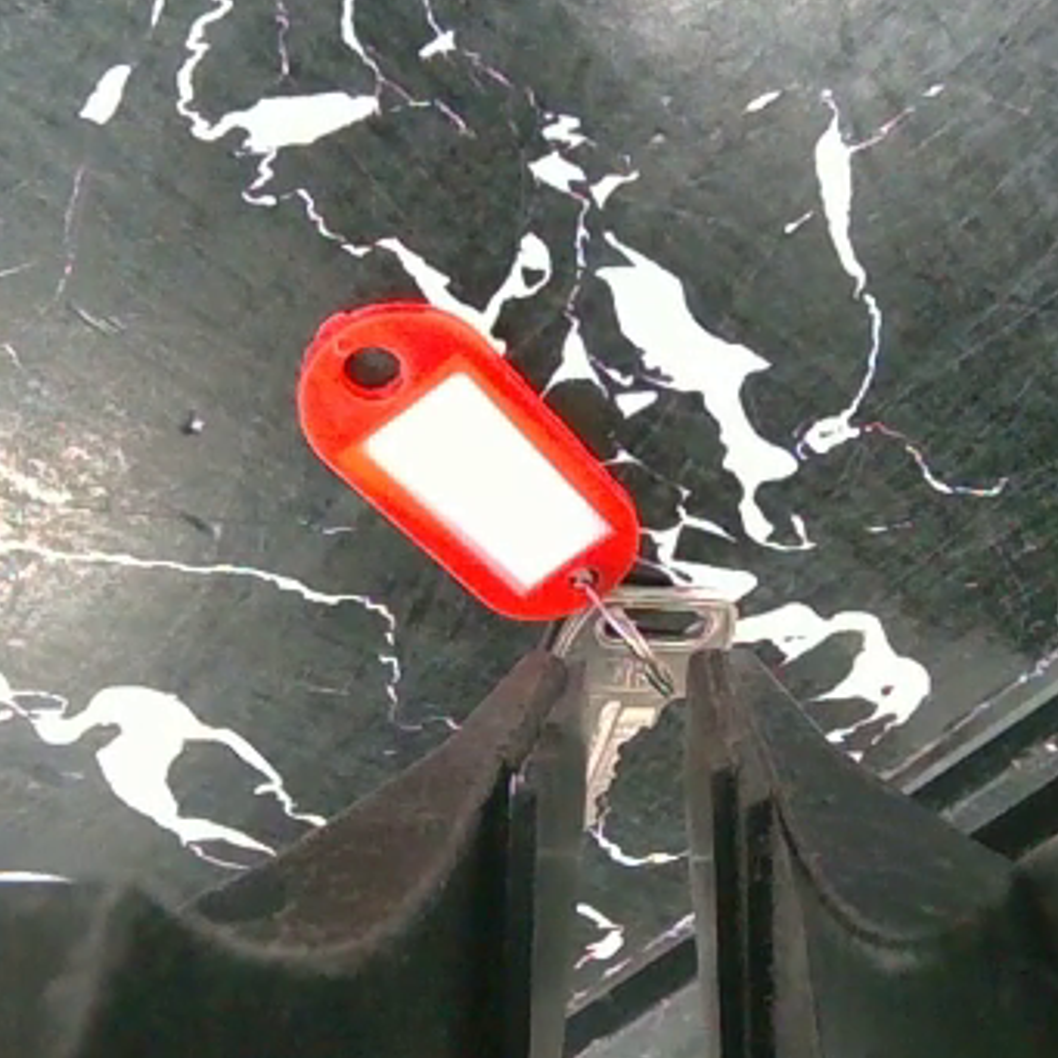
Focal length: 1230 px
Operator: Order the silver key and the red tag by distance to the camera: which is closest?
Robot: red tag
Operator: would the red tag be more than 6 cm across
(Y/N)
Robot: N
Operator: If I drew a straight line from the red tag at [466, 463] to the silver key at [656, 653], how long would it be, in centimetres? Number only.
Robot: 4.2
